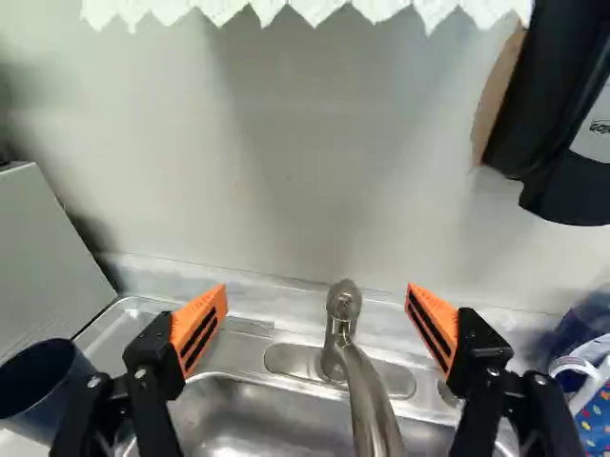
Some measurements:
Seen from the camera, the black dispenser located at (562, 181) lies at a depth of 0.19 meters.
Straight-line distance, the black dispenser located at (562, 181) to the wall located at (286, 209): 0.32 meters.
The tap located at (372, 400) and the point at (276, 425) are 0.35 meters apart.
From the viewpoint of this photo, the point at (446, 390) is 0.37 meters away.
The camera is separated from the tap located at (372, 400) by 0.18 meters.
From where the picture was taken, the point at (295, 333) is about 0.46 meters away.
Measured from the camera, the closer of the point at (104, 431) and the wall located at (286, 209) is the point at (104, 431).
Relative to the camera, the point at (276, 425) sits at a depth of 0.43 meters.
